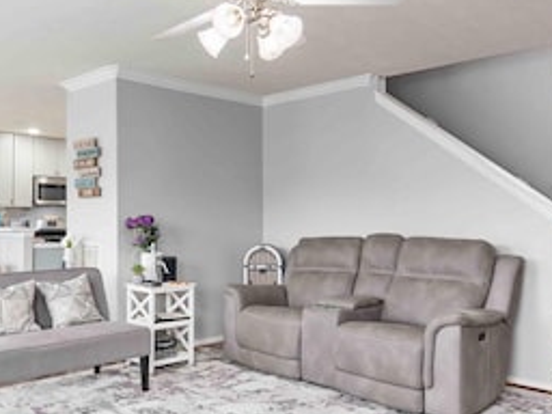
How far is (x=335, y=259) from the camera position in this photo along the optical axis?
502cm

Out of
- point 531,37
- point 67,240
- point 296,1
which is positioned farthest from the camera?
point 67,240

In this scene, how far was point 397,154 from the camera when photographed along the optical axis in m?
5.33

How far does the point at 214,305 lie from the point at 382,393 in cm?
224

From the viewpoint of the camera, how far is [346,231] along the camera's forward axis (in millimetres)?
5611

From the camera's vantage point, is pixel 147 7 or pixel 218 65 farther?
pixel 218 65

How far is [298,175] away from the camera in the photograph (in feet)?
19.5

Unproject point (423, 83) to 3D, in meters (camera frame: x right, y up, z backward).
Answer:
(1.48, 1.27, -6.49)

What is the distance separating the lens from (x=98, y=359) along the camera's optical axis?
12.1ft

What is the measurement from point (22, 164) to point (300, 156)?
4.74 m

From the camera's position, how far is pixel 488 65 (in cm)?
609

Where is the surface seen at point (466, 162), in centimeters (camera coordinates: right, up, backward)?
(146, 34, -495)

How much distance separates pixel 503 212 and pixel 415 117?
3.55ft

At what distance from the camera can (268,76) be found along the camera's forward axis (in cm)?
538

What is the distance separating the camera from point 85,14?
11.8ft

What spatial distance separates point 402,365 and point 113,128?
114 inches

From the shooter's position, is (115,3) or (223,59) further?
(223,59)

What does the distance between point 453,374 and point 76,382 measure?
8.18 feet

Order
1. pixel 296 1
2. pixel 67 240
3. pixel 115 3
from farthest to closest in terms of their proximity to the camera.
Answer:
1. pixel 67 240
2. pixel 115 3
3. pixel 296 1

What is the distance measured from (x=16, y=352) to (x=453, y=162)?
11.8ft

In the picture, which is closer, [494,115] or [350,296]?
[350,296]

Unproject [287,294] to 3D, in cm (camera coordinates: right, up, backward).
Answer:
(7, -73, -503)

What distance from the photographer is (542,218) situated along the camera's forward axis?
4568 mm
